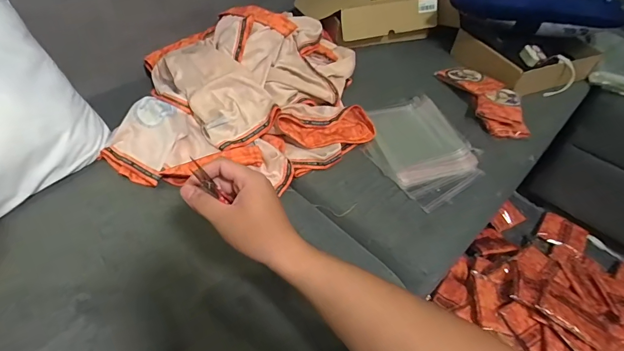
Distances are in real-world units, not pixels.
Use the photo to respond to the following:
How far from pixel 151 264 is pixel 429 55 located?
884 millimetres

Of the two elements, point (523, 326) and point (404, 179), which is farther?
point (523, 326)

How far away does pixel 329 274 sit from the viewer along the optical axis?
35.2cm

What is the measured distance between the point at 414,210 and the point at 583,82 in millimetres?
668

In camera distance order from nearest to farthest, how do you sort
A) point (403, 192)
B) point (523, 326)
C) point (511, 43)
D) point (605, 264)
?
point (403, 192), point (523, 326), point (511, 43), point (605, 264)

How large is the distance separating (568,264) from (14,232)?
1.175 meters

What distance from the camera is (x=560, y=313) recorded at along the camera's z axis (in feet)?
2.328

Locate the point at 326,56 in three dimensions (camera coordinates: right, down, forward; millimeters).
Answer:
(33, -263, 810)

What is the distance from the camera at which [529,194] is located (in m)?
1.168

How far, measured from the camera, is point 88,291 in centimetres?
47.3

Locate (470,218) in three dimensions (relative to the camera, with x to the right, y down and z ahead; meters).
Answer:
(0.280, 0.076, 0.644)

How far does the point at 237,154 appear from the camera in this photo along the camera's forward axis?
608 millimetres

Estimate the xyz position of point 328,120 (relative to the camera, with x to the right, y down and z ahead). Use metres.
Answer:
(0.032, -0.106, 0.701)

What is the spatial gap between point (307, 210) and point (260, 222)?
9.79 inches

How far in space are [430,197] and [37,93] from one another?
0.630 m

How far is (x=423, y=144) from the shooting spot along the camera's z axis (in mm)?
770

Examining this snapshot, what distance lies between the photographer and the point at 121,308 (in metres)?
0.459

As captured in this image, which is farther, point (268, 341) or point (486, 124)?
point (486, 124)

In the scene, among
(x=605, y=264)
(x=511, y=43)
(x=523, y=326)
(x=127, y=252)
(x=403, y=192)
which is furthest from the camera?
(x=605, y=264)

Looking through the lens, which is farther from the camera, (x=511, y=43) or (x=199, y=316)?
(x=511, y=43)

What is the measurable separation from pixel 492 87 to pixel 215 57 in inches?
23.28

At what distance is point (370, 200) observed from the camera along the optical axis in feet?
2.001

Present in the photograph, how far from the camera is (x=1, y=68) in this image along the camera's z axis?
1.672ft
